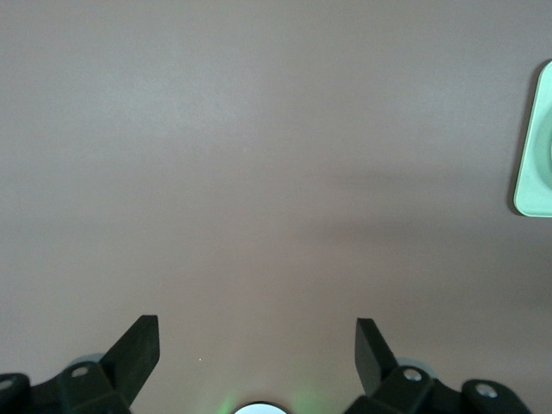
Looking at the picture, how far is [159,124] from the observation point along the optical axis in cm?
58.2

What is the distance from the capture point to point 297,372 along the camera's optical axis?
68.1 centimetres

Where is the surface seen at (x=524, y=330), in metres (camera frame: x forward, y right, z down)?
(0.648, 0.481, 0.235)

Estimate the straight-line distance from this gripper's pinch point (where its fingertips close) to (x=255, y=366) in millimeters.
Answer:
579

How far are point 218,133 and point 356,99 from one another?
9.58 inches

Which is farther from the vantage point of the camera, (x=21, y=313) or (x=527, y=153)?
(x=21, y=313)

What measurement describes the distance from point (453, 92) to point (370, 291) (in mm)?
382

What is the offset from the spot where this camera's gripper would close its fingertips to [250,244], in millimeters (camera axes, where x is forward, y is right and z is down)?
(460, -42, 1)

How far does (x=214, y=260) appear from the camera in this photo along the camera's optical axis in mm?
634

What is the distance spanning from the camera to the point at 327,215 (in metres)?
0.61

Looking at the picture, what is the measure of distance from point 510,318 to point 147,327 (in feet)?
2.40

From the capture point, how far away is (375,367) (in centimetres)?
11.8

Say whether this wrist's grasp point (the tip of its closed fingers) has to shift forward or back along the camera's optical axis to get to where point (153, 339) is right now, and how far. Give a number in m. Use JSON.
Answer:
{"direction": "back", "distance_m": 0.018}

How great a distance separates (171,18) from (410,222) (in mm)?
540

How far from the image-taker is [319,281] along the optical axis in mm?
637

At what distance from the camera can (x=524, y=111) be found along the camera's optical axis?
1.846 ft

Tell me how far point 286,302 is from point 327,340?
115 millimetres

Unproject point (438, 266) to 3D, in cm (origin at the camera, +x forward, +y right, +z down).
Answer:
(62.5, 30.0, 10.4)

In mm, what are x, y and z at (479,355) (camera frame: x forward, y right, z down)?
(662, 402, 290)

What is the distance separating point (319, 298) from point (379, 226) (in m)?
0.18

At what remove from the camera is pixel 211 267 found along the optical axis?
637 millimetres

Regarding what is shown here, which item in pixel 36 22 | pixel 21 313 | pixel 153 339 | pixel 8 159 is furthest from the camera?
pixel 21 313

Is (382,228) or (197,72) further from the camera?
(382,228)

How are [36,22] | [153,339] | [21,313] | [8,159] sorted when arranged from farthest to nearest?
[21,313] > [8,159] > [36,22] > [153,339]

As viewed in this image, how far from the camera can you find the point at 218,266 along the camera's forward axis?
25.03 inches

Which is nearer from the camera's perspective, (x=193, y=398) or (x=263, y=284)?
(x=263, y=284)

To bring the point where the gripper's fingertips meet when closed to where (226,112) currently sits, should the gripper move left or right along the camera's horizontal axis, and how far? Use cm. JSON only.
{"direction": "left", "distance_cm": 8.0}
